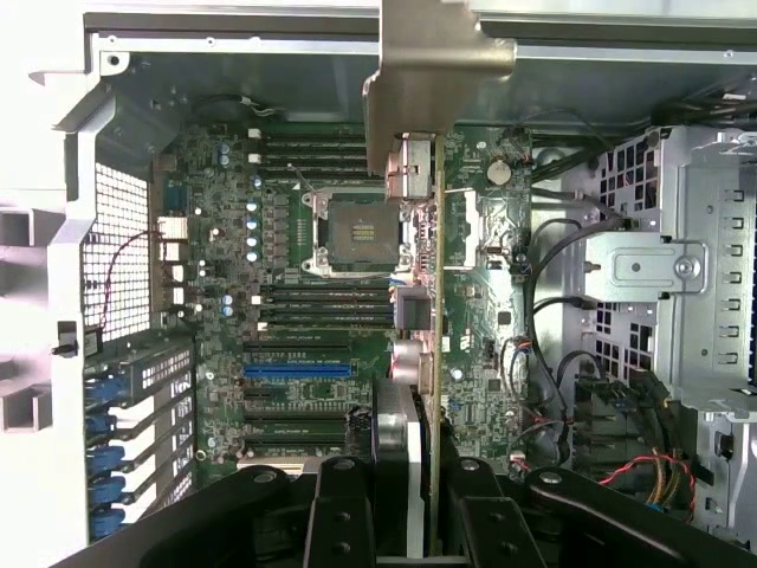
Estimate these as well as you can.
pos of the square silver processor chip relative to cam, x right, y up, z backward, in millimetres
(-12, 49, -390)
